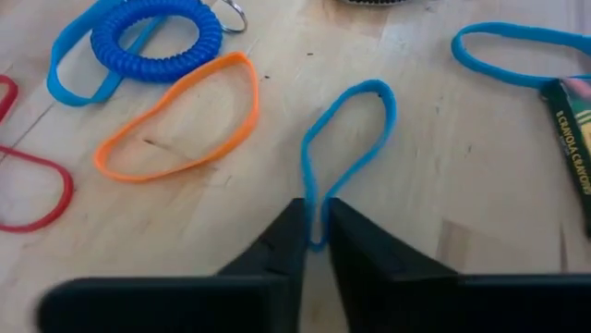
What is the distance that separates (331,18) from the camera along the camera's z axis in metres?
0.142

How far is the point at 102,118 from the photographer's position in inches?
4.50

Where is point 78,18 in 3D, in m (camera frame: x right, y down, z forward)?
(-0.093, -0.064, 0.130)

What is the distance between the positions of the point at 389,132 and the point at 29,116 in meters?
0.137

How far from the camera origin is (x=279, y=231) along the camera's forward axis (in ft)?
0.254

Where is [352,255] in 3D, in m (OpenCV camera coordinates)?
(0.015, 0.024, 0.078)

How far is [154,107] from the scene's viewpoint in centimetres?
11.5

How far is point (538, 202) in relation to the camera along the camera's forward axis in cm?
11.1

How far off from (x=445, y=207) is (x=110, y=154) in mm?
123

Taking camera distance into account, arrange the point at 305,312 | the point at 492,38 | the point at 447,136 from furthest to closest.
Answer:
the point at 492,38
the point at 447,136
the point at 305,312

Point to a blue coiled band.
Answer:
(159, 39)

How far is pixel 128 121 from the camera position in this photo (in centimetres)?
11.4

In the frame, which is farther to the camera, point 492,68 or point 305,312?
point 492,68

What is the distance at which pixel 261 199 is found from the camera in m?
0.105

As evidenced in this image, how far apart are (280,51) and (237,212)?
74 mm

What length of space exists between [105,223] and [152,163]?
0.025m

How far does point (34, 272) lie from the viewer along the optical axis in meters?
0.093

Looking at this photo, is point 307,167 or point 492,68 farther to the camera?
point 492,68
